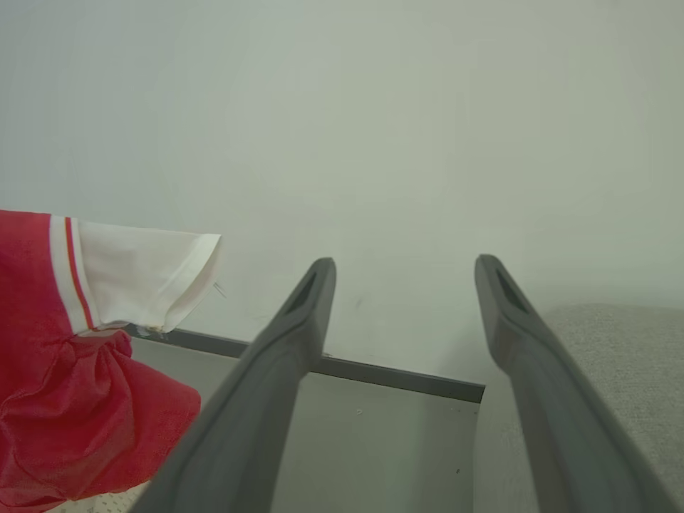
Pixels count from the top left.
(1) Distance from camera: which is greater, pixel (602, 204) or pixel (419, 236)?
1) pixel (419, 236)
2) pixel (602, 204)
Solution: 1)
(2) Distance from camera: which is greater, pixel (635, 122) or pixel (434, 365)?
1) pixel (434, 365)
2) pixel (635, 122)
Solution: 1)
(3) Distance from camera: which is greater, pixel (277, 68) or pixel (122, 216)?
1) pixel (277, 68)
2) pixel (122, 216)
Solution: 2)
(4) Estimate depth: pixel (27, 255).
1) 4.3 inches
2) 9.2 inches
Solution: 2)
